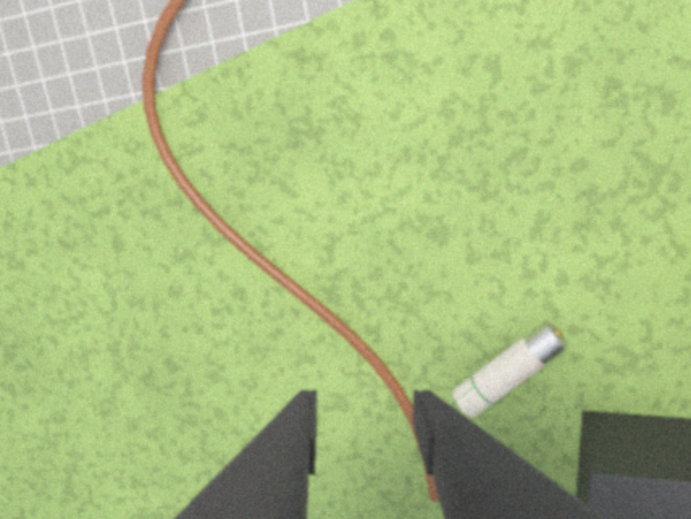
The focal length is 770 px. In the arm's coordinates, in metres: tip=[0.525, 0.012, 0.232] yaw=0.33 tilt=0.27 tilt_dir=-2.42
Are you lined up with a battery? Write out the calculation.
Battery: at (510, 369)
Where the gripper would land: (447, 228)
Offset right in the picture: about 0.031 m
Offset up in the picture: about -0.053 m
Picture right, in the arm's axes = (cos(yaw), sin(yaw)) = (cos(0.33), sin(0.33)) = (0.946, 0.324)
Picture up, in the arm's axes = (-sin(yaw), cos(yaw)) = (-0.324, 0.946)
Move = offset right * picture right + offset up * picture up = 0.031 * (0.946, 0.324) + (-0.053) * (-0.324, 0.946) = (0.046, -0.040) m
Target = tip + move = (0.525, 0.012) + (0.046, -0.040) = (0.571, -0.028) m
Length of the move = sqrt(0.046^2 + (-0.040)^2) = 0.061 m
Lined up (within 0.02 m)? 0.061 >= 0.02, so no
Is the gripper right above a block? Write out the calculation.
Block: at (683, 489)
Where the gripper would land: (447, 228)
Offset right in the picture: about 0.092 m
Offset up in the picture: about -0.075 m
Picture right, in the arm's axes = (cos(yaw), sin(yaw)) = (cos(0.33), sin(0.33)) = (0.946, 0.324)
Picture up, in the arm's axes = (-sin(yaw), cos(yaw)) = (-0.324, 0.946)
Move = offset right * picture right + offset up * picture up = 0.092 * (0.946, 0.324) + (-0.075) * (-0.324, 0.946) = (0.111, -0.041) m
Target = tip + move = (0.525, 0.012) + (0.111, -0.041) = (0.636, -0.029) m
Length of the move = sqrt(0.111^2 + (-0.041)^2) = 0.118 m
Lined up (within 0.02 m)? 0.118 >= 0.02, so no
